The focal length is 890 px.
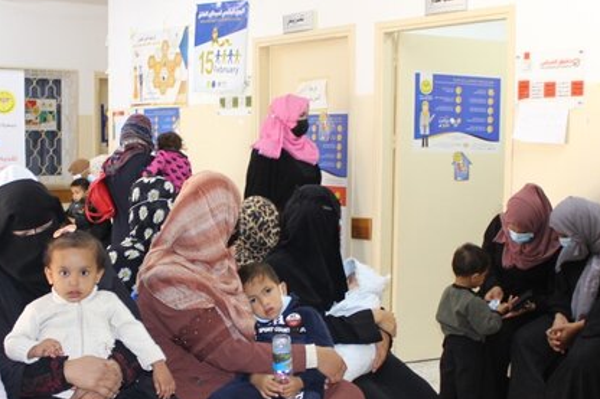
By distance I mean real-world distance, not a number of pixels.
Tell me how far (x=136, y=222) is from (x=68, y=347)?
1.45 meters

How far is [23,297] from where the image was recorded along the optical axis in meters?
2.62

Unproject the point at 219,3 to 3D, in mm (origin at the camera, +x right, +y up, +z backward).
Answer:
(-610, 1486, -6762)

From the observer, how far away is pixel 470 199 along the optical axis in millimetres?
5876

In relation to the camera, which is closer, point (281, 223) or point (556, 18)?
point (281, 223)

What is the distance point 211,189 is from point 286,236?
0.50 metres

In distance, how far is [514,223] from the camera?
4.34 m

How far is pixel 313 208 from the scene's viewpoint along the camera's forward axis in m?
3.25

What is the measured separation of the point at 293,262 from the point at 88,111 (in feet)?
22.2

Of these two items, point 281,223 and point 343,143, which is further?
point 343,143

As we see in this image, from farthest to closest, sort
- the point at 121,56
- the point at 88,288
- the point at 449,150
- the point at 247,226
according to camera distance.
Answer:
the point at 121,56, the point at 449,150, the point at 247,226, the point at 88,288

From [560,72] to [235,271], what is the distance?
8.13 feet

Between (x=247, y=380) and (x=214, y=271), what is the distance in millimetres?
361

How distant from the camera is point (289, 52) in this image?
630 centimetres

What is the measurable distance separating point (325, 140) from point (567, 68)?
178 centimetres

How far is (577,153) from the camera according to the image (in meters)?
4.57

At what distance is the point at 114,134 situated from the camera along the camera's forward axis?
7991mm

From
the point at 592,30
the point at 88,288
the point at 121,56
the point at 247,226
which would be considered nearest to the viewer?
the point at 88,288

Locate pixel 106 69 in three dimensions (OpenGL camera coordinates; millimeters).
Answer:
(-2096, 1404, -9505)

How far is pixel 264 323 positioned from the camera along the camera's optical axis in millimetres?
2893

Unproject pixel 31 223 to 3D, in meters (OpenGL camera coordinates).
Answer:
(-0.81, -0.07, -2.63)

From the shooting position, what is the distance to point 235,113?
6623 mm

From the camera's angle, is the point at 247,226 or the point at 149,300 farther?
the point at 247,226
